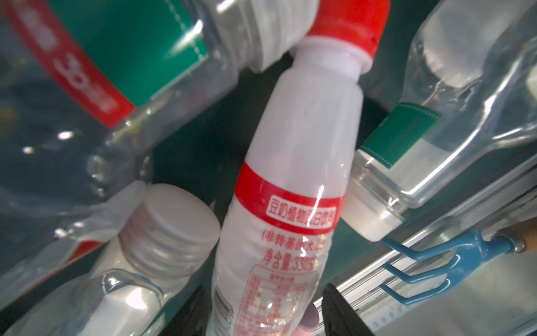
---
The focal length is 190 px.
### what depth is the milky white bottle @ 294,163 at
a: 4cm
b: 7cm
b

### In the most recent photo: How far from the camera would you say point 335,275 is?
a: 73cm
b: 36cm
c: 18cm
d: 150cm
c

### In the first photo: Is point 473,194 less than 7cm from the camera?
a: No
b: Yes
a

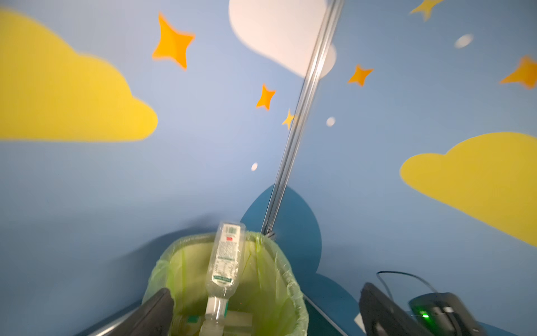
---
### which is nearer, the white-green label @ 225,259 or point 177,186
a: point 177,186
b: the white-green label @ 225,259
b

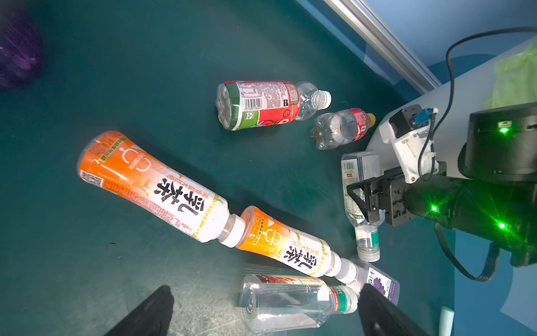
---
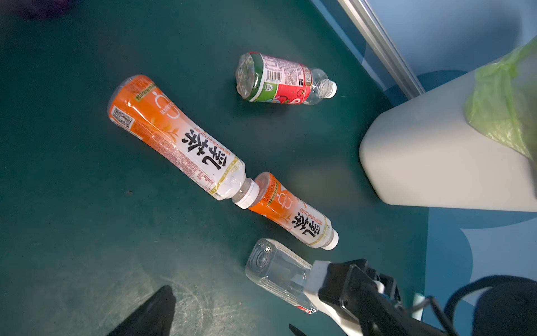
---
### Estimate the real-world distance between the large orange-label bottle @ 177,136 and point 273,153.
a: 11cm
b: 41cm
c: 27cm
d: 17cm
d

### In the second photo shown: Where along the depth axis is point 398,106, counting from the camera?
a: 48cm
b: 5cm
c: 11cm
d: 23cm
a

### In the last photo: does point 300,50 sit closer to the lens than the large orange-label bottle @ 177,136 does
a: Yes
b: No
b

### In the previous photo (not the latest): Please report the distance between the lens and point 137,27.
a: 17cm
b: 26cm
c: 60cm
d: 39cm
b

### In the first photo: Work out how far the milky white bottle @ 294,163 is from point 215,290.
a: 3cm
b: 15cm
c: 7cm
c

